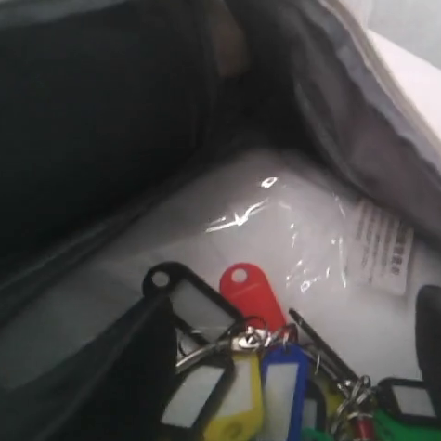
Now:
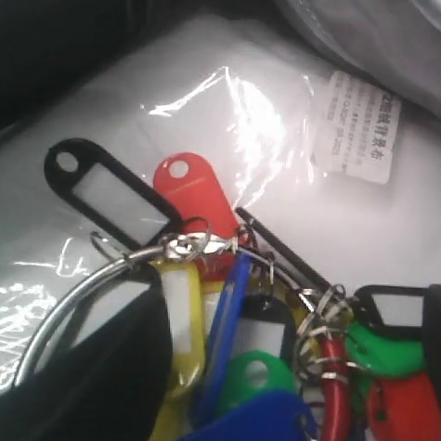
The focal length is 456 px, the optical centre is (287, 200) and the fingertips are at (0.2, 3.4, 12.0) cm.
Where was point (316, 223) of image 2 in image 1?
[345, 322]
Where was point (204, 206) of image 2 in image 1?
[259, 306]
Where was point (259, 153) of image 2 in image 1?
[302, 264]
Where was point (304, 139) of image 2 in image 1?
[338, 254]
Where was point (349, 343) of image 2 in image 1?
[377, 426]
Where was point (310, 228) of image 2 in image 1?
[340, 327]
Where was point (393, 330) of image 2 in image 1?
[408, 418]
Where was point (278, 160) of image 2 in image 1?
[317, 270]
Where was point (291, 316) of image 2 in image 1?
[321, 395]
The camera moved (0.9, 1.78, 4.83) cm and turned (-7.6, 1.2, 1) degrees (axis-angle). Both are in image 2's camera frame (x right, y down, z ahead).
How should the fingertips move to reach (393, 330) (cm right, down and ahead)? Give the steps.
Same point in image 1: (408, 418)
Lens distortion: too large to triangulate
Estimated depth ≈ 13.8 cm
Right of the camera = (x - centre x) × depth / focal length = (393 - 287) × 13.8 / 456 = 3.2 cm
Down from the camera = (y - centre y) × depth / focal length = (330 - 200) × 13.8 / 456 = 3.9 cm
Offset = (right, down, depth) - fingertips = (3.2, 3.9, 13.8) - (0.2, 3.4, 12.0) = (3.0, 0.5, 1.8) cm
Between the fingers? maybe
